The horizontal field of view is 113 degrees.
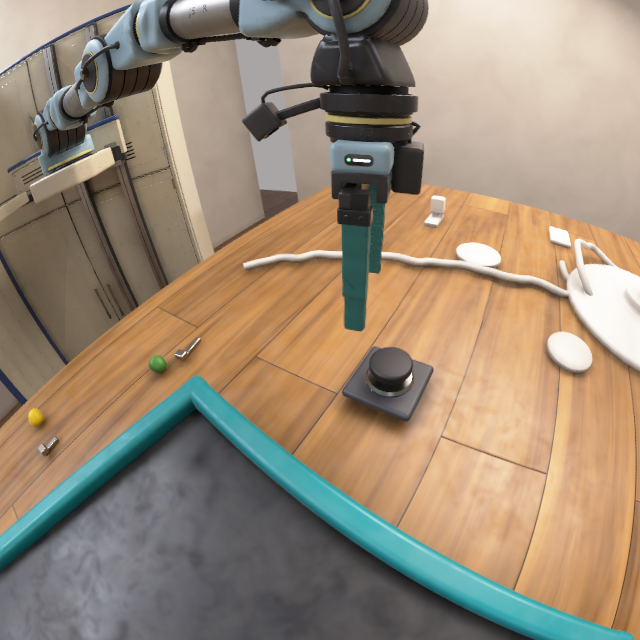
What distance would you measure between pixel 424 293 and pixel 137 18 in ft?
1.886

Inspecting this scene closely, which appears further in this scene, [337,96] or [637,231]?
[637,231]

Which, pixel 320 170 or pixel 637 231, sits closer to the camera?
pixel 637 231

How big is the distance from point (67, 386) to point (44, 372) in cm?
76.5

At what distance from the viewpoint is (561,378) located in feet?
1.211

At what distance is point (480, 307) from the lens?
19.86 inches

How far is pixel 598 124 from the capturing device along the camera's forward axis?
3.089ft

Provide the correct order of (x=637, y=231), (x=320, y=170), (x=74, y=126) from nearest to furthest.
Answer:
1. (x=74, y=126)
2. (x=637, y=231)
3. (x=320, y=170)

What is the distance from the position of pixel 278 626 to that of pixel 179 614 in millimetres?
84

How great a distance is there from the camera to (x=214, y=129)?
2075 millimetres

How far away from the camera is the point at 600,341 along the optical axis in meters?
0.398

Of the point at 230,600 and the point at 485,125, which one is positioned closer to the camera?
the point at 230,600

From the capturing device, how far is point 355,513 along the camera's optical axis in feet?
0.728

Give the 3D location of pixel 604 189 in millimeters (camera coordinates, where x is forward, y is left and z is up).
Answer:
(1105, -1448, 664)

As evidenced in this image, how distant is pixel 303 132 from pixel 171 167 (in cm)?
144.3

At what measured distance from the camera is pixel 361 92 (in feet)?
0.552

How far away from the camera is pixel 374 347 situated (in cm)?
42.8

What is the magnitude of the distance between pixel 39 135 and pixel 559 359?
1.066 meters

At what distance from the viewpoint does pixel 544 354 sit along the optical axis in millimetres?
407

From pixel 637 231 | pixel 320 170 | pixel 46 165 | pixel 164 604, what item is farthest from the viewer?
pixel 320 170

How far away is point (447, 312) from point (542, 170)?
1.429 m

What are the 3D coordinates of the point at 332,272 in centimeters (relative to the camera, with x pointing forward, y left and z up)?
(62.6, -2.4, 9.2)

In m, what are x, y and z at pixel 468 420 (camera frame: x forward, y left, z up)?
(0.350, -0.178, -0.121)
